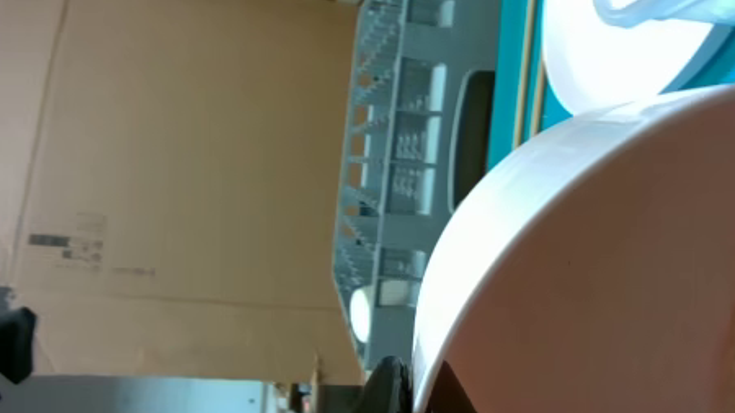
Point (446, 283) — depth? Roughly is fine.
The camera is 9 cm from point (446, 283).
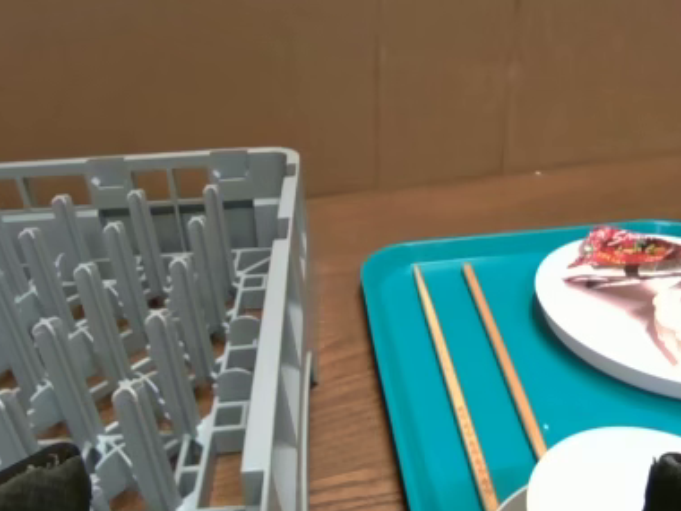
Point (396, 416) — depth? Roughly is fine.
The camera is 32 cm from point (396, 416).
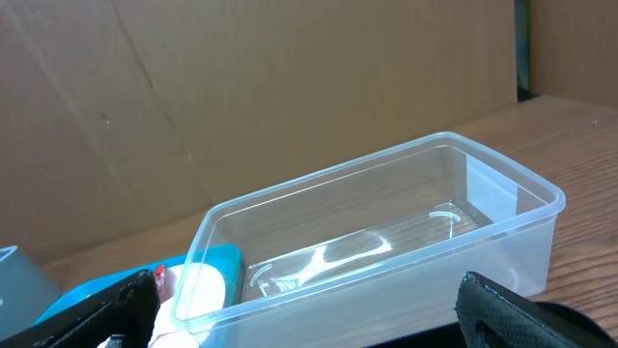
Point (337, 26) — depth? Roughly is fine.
The camera is 55 cm from point (337, 26).
